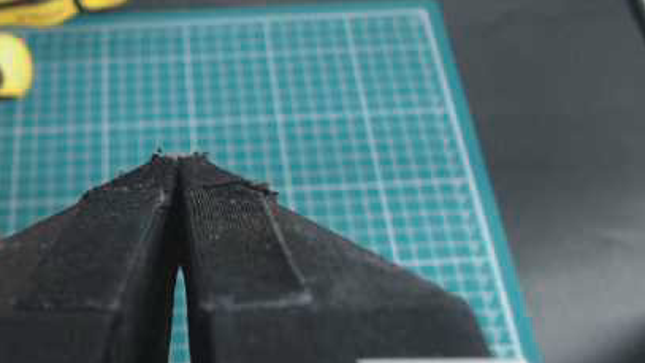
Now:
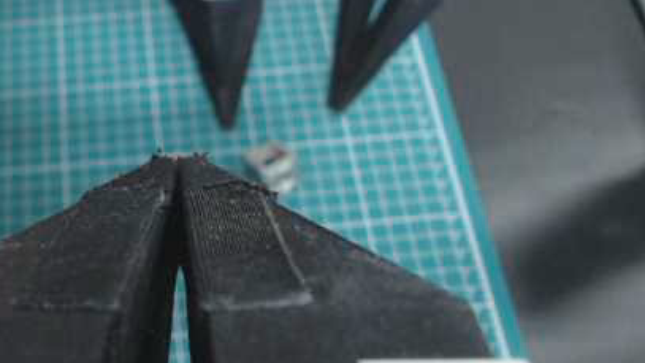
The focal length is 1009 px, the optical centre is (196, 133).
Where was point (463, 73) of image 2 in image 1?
[514, 196]
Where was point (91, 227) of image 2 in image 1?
on the gripper
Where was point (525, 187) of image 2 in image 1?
[579, 320]
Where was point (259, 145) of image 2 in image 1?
hidden
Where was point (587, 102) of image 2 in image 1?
[642, 231]
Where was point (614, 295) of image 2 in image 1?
out of view
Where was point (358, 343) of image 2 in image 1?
on the gripper
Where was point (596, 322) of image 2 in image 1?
out of view
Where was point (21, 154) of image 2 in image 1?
hidden
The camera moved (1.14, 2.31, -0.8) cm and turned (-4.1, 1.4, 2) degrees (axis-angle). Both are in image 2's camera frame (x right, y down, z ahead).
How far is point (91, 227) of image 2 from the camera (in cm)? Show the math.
In image 1: it moves with the camera, so can't triangulate
Estimated depth ~ 11.0 cm
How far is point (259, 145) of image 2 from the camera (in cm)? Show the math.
In image 1: hidden, so can't triangulate
Estimated depth ~ 53.2 cm
